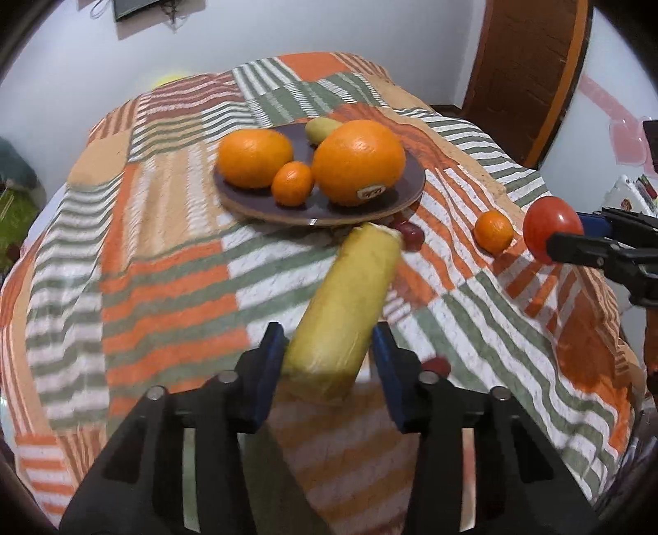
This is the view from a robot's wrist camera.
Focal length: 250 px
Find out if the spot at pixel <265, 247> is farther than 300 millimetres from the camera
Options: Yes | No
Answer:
No
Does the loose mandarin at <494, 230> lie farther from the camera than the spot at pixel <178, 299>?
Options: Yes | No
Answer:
Yes
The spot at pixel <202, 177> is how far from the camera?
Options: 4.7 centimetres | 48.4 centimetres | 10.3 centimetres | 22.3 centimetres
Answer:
22.3 centimetres
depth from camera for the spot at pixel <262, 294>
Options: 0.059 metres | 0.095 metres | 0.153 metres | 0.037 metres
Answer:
0.153 metres
